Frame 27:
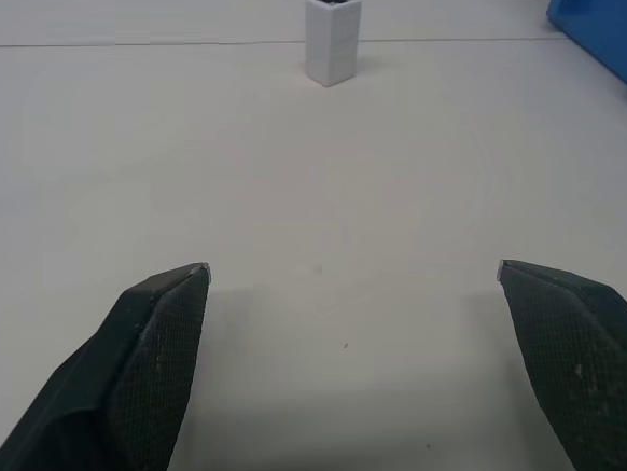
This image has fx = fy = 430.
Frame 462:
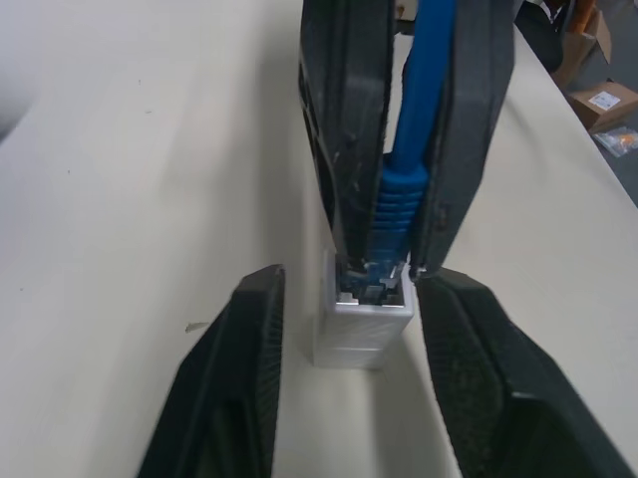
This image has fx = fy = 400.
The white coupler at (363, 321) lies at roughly 89 millimeters from the camera.
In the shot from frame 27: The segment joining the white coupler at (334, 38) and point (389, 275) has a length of 115 millimeters.
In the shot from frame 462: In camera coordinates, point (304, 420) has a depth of 101 millimeters.
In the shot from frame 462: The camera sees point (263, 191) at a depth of 154 millimeters.
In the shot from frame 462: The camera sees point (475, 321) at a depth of 71 millimeters.
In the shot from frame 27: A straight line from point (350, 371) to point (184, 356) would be 39 millimeters long.
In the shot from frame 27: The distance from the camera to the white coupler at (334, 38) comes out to 181 millimeters.
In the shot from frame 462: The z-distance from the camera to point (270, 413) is 74 millimeters.
